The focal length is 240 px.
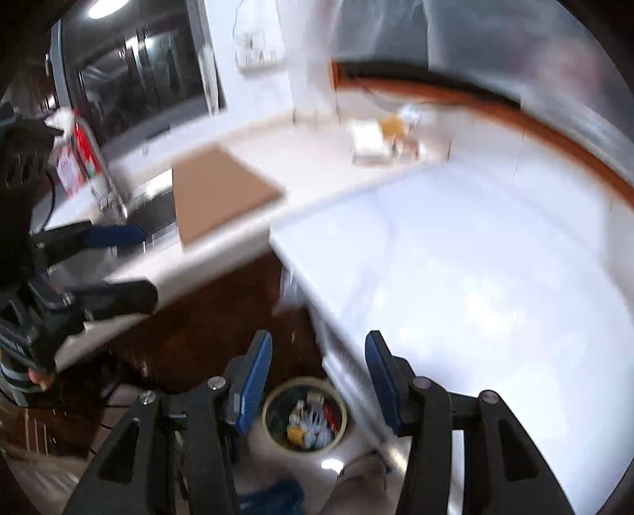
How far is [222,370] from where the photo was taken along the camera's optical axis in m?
0.486

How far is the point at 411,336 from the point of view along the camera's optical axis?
182 millimetres

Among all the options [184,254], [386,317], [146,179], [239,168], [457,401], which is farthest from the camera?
[146,179]

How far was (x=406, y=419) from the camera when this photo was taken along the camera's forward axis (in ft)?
0.205

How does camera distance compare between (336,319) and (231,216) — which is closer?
(336,319)

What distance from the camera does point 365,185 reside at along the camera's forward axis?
0.350 meters

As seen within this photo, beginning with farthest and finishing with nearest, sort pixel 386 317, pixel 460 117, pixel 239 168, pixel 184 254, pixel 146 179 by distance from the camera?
pixel 146 179 → pixel 239 168 → pixel 460 117 → pixel 184 254 → pixel 386 317

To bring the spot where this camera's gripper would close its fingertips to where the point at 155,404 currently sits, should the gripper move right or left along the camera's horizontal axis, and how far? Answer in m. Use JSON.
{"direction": "left", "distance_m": 0.056}

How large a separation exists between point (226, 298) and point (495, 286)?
370 millimetres

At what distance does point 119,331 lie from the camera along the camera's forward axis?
0.918ft

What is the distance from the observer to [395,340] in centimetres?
18.2

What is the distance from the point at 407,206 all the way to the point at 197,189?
38.3cm

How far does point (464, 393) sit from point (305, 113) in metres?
0.813

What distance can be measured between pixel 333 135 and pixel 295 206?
0.354 metres

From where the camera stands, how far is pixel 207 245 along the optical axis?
0.964ft

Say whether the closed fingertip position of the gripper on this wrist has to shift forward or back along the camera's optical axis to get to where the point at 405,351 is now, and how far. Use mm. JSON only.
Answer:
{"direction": "forward", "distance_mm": 45}

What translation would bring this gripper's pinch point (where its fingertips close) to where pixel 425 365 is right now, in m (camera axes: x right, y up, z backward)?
(0.081, -0.035, -0.034)

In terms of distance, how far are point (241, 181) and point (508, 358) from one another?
0.452m

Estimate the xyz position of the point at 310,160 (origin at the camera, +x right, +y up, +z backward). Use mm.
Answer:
(-14, 218, -441)

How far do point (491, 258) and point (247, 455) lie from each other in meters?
0.954

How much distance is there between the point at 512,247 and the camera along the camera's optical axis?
0.753ft

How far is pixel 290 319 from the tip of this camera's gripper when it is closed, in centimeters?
37.3

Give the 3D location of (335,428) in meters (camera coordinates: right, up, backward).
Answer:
(0.056, -0.503, -0.661)

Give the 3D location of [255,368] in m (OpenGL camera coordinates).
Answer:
(-0.025, -0.038, -0.088)

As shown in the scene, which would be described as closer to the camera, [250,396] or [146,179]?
[250,396]

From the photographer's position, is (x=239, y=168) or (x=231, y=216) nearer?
(x=231, y=216)

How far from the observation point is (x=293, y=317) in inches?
19.41
